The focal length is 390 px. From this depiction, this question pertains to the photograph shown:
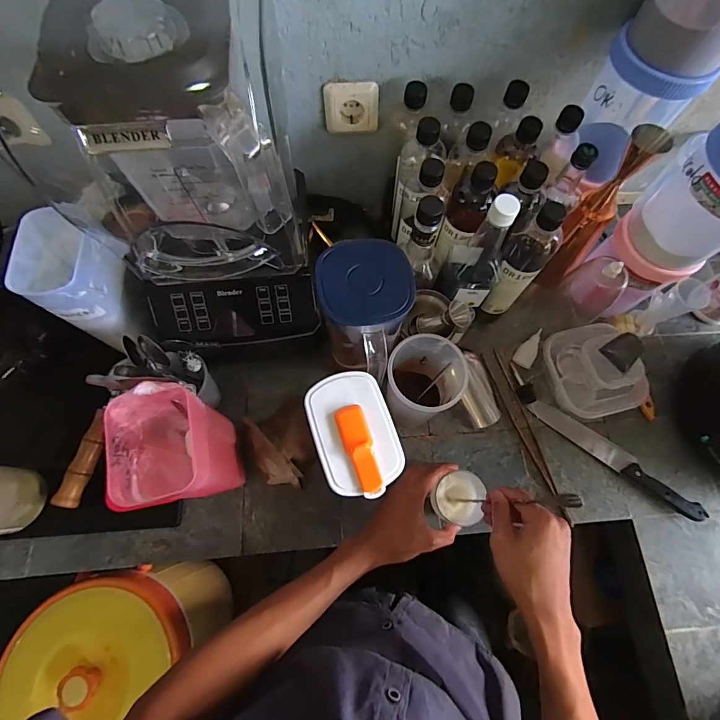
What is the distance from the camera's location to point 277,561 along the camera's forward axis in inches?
41.08

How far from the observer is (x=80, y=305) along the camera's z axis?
488mm

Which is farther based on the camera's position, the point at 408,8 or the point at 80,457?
the point at 80,457

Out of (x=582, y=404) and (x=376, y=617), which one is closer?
(x=376, y=617)

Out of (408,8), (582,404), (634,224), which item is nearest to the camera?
(408,8)

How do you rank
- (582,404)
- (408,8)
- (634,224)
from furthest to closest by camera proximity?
1. (582,404)
2. (634,224)
3. (408,8)

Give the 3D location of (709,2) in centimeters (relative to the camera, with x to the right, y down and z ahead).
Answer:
(38.4, -39.3, 40.7)

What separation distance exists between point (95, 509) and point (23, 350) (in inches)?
10.85

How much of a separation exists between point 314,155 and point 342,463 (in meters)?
0.513

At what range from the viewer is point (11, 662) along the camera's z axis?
651 millimetres

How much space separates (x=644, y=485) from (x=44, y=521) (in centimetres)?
92.0

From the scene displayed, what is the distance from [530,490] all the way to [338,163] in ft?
2.050

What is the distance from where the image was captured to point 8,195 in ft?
1.877

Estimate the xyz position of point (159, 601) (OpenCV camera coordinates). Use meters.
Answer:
(-0.348, 0.419, 0.715)

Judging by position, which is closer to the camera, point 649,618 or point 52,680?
point 649,618

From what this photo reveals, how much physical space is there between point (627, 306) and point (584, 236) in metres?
0.154

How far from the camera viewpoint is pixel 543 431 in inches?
25.69

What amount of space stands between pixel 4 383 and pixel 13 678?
45.1 centimetres

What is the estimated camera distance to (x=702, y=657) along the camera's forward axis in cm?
55.9

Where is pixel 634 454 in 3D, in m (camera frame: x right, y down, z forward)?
(0.458, 0.156, 0.654)

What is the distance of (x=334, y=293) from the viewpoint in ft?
1.402

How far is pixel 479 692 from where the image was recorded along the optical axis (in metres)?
0.486

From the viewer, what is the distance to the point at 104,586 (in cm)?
69.8
